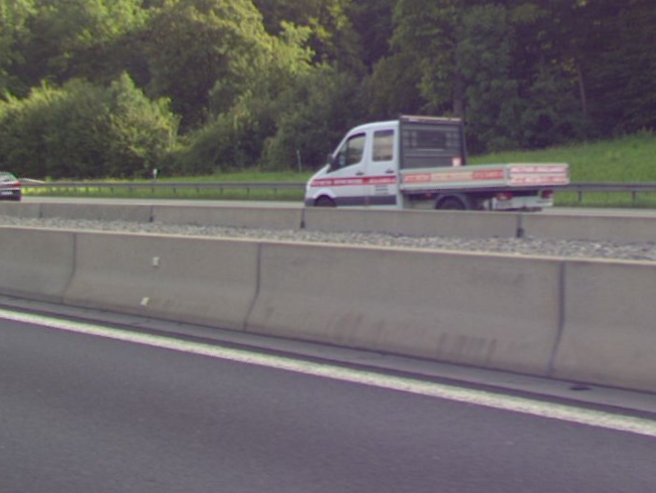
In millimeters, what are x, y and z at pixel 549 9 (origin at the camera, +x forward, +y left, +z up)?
(57762, -13143, 13679)

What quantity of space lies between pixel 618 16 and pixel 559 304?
2205 inches

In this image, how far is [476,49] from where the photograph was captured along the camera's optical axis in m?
52.2

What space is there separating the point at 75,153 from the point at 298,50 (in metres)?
18.1

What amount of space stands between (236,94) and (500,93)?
95.0ft

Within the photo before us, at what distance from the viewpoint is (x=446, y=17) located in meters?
53.0

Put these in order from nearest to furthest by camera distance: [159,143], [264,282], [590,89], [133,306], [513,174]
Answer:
[264,282] → [133,306] → [513,174] → [590,89] → [159,143]

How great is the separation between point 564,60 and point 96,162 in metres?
34.3

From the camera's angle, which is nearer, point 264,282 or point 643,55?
point 264,282

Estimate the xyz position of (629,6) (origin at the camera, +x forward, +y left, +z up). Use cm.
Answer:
(5021, -1574, 1213)

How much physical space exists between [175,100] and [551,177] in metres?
64.3

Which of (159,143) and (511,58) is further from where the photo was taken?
(159,143)

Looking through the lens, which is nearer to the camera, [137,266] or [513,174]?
[137,266]

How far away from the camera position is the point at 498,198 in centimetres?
1856

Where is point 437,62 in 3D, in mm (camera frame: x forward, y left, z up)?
(55127, -6167, 9961)

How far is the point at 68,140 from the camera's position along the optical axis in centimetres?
7448

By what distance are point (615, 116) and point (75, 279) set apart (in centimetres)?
4806

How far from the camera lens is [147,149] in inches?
2777

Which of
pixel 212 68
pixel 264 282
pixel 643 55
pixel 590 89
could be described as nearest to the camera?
pixel 264 282

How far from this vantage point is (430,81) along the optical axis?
55.4 m

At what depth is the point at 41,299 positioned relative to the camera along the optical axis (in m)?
12.6

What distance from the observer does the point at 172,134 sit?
71.0m

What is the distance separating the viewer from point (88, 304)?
11755mm
